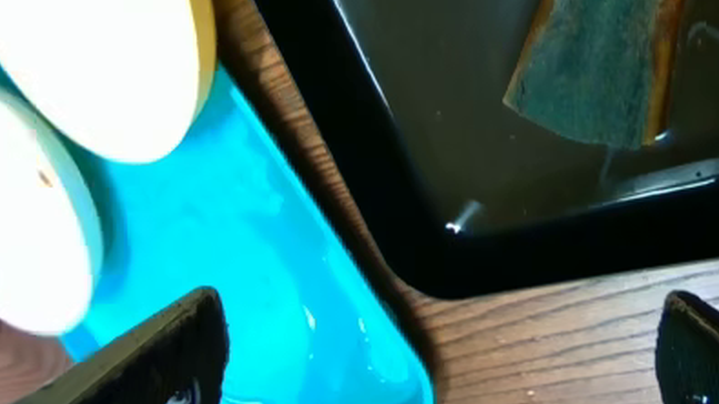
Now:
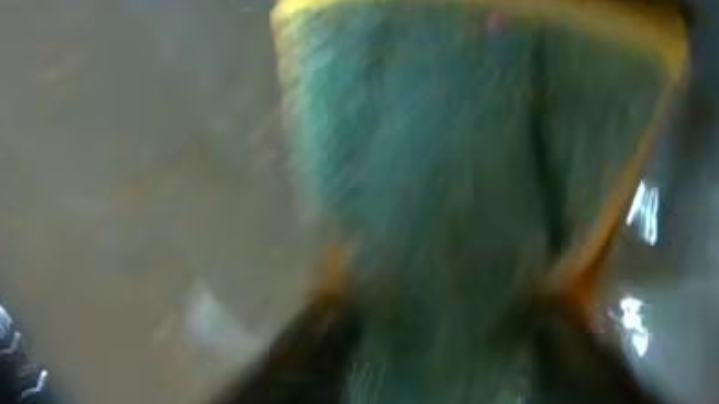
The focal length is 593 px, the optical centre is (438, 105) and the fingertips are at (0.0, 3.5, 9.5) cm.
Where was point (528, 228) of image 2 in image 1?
out of view
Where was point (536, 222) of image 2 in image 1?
out of view
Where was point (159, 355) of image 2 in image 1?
[455, 27]
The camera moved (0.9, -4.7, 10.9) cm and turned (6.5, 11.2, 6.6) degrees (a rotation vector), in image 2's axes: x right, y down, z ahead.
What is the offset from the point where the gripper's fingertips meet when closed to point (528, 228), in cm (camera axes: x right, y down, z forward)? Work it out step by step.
In image 1: out of view, so can't triangulate
Estimated depth: about 7.8 cm
Right of the camera = (x - centre x) * depth / focal length = (528 - 438) * 7.8 / 593 = 1.2 cm
Down from the camera = (y - centre y) * depth / focal length = (228 - 105) * 7.8 / 593 = 1.6 cm
From the fingertips = (right, down, depth) - fingertips = (1.2, 1.6, 7.8) - (0.0, 3.5, 9.5) = (1.2, -1.9, -1.7) cm
Between the fingers? no
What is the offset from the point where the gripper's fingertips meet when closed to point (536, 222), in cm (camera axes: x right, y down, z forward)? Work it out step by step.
In image 1: out of view, so can't triangulate
Estimated depth: about 7.8 cm
Right of the camera = (x - centre x) * depth / focal length = (536 - 438) * 7.8 / 593 = 1.3 cm
Down from the camera = (y - centre y) * depth / focal length = (222 - 105) * 7.8 / 593 = 1.5 cm
From the fingertips = (right, down, depth) - fingertips = (1.3, 1.5, 7.8) - (0.0, 3.5, 9.5) = (1.3, -2.0, -1.7) cm
Between the fingers? no
